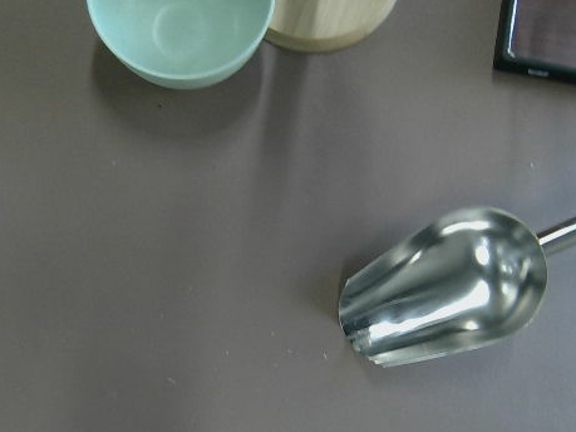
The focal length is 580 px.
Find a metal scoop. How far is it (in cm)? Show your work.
Position in the image: (463, 284)
Edge pixels: (470, 209), (530, 318)
Span in pixels = sqrt((530 - 470)^2 + (318 - 209)^2) = 124 px
True span: about 9.1 cm
Depth = focal length * true span / span in pixels = 580 * 9.1 / 124 = 42.6 cm
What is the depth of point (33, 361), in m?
0.438
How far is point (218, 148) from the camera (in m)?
0.460
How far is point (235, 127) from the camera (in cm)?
46.2
